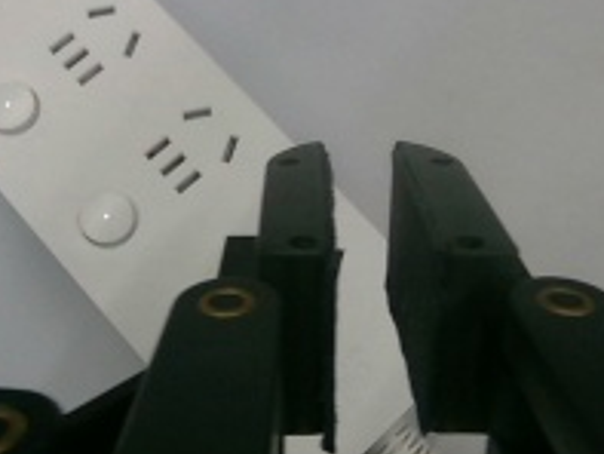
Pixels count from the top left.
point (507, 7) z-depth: 229 millimeters
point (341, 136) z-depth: 216 millimeters
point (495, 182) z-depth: 213 millimeters
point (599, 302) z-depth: 75 millimeters
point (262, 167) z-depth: 181 millimeters
